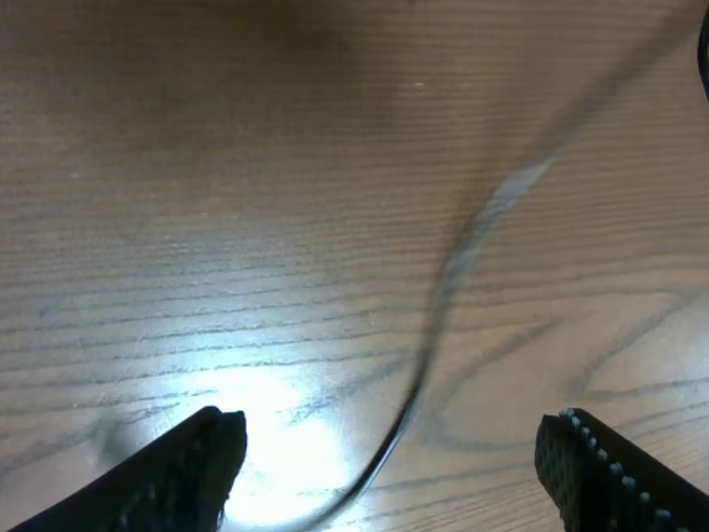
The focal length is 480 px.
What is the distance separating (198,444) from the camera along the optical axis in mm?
85

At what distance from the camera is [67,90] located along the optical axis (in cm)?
18.1

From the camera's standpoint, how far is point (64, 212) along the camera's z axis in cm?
18.8

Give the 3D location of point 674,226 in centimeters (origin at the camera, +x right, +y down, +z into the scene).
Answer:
(19.3, -2.4, 27.3)

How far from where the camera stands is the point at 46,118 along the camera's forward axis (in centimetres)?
18.1

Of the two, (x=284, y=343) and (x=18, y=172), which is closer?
(x=18, y=172)

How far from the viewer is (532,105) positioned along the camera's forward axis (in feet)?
0.764

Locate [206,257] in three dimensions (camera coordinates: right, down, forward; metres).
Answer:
(-0.061, -0.003, 0.204)

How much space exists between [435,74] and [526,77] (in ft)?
0.164

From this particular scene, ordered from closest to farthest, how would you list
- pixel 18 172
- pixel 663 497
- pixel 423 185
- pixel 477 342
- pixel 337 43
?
1. pixel 663 497
2. pixel 18 172
3. pixel 337 43
4. pixel 423 185
5. pixel 477 342

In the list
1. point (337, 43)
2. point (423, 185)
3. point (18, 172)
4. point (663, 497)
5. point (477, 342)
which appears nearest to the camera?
point (663, 497)

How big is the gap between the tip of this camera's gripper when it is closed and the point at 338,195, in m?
0.137

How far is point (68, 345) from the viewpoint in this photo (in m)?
0.196

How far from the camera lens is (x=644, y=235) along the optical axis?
26.7cm

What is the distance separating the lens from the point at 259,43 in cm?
19.5

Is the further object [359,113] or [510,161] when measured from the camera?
[510,161]

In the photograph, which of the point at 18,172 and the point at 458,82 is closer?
the point at 18,172

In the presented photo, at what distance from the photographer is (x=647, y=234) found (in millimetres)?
268

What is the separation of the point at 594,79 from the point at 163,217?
0.723 feet

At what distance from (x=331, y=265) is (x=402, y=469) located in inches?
4.56

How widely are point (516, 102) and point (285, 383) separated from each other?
0.174 m

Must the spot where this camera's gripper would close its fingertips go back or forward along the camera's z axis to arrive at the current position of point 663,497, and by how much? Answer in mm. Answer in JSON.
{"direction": "back", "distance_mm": 36}

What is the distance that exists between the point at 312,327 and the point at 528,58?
16.6cm

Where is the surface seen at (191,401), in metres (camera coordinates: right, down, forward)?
(-0.070, 0.058, 0.213)

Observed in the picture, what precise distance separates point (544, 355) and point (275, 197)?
17.0 centimetres

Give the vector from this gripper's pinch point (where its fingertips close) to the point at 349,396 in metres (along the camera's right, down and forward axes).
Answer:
(-0.009, 0.029, 0.138)

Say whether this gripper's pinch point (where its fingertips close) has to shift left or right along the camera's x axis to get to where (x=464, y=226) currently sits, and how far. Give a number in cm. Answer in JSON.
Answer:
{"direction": "right", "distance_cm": 4.7}
